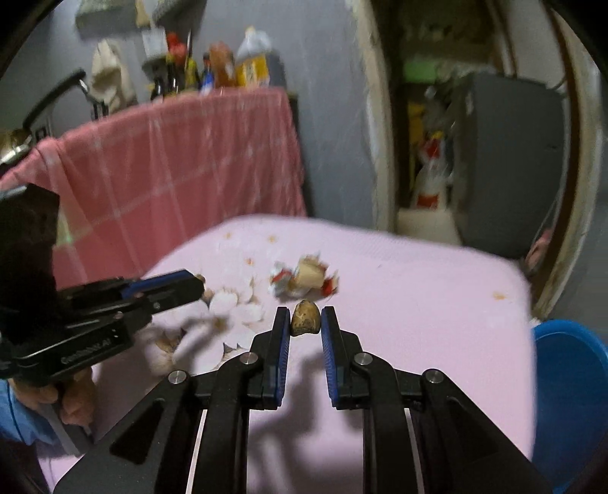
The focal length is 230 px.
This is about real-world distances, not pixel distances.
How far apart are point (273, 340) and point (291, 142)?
23.38 inches

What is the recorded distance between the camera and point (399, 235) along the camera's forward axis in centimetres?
120.6

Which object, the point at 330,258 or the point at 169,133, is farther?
the point at 169,133

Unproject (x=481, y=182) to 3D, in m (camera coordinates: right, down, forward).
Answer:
(0.750, -0.296, 0.730)

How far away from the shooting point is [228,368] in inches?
2.90

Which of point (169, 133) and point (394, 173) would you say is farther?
point (394, 173)

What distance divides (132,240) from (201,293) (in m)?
0.233

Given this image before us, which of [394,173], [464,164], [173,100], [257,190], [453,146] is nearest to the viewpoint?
[173,100]

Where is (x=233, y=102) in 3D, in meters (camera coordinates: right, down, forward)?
(-0.139, -0.308, 0.392)

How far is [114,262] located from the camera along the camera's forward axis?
0.266 metres

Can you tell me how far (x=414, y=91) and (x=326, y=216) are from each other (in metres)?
1.195

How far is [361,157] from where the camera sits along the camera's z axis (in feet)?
2.025

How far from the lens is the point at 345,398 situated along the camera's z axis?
6.3cm

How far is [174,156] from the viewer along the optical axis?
321mm

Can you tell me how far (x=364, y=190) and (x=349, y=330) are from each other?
577 mm

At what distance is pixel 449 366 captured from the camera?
122mm

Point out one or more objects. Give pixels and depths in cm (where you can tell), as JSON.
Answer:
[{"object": "blue bin", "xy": [570, 388]}, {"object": "pink checked cloth", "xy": [182, 167], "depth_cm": 34.1}]

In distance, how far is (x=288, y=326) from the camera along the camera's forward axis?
111mm
